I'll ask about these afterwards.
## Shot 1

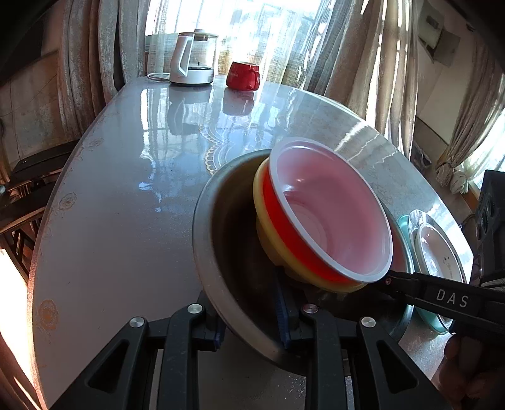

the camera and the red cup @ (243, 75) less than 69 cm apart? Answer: Yes
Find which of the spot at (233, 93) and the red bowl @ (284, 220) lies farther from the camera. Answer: The spot at (233, 93)
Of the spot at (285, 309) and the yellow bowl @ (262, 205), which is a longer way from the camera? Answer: The yellow bowl @ (262, 205)
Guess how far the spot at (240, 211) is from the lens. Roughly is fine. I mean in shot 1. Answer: ~13 cm
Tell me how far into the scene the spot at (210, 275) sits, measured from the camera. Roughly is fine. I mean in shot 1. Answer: ~8 cm
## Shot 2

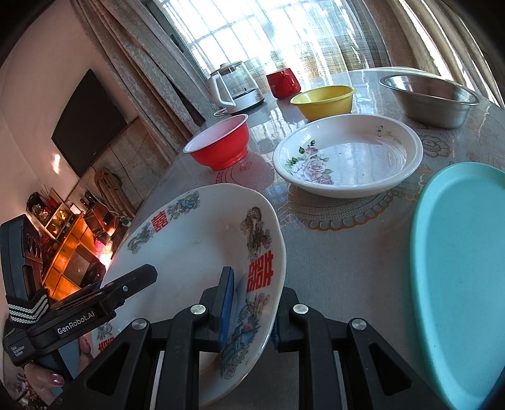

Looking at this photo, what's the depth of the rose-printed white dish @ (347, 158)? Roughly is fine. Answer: ~18 cm
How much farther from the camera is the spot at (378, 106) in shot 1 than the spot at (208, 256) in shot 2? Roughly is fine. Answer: 65 cm
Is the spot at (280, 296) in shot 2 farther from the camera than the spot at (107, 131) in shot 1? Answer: No
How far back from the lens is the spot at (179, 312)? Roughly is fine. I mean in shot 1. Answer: ~7 cm
